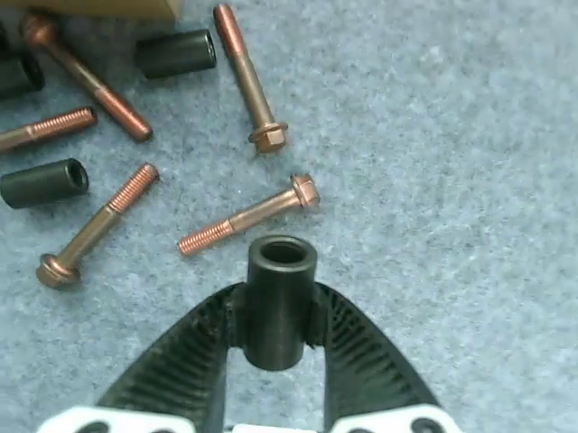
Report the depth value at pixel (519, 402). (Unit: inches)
roughly 9 in

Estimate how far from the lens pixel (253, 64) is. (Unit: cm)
roughly 21 cm

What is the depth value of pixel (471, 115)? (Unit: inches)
roughly 8 in

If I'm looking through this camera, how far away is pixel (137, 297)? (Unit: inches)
roughly 8 in

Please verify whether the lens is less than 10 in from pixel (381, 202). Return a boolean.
true

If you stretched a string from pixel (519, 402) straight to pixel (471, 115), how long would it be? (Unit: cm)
roughly 15 cm

